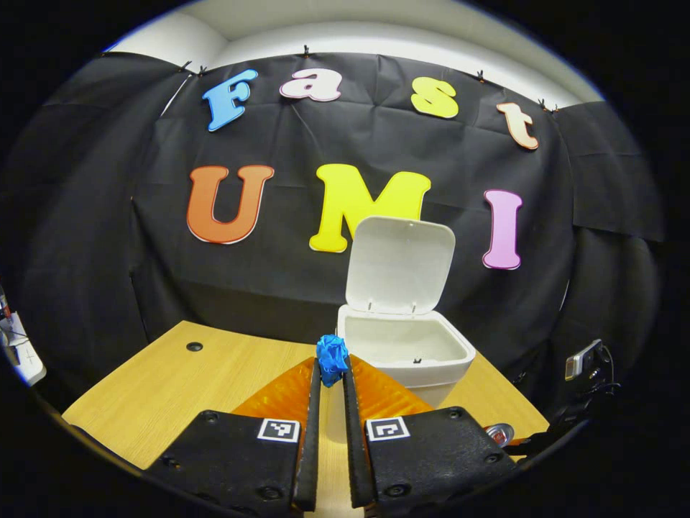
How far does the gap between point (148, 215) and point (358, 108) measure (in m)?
0.855

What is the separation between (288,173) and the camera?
0.635m

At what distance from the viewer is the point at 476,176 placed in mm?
621

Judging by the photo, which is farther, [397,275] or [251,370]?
[251,370]

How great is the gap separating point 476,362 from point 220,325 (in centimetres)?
94.7

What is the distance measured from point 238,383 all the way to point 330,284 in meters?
0.426

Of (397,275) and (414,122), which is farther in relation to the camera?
(414,122)

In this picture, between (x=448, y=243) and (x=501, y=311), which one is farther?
(x=501, y=311)

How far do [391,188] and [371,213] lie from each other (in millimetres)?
104

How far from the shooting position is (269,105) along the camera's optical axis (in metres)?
0.589

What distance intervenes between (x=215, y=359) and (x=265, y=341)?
20.0 cm

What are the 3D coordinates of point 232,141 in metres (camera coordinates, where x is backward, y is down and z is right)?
(-0.606, -0.450, -0.367)

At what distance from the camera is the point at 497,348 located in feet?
2.412

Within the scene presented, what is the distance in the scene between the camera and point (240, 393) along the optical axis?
1.418 feet

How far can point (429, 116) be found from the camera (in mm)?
598

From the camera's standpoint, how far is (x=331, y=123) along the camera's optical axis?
61.6 centimetres

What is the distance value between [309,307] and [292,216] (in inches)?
12.85

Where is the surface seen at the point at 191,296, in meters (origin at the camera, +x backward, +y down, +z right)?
(-0.684, 0.152, -0.550)

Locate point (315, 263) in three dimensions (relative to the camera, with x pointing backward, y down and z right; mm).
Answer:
(-684, 16, -89)

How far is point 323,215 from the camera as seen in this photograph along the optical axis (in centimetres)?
65.8

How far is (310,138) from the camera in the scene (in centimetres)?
62.0
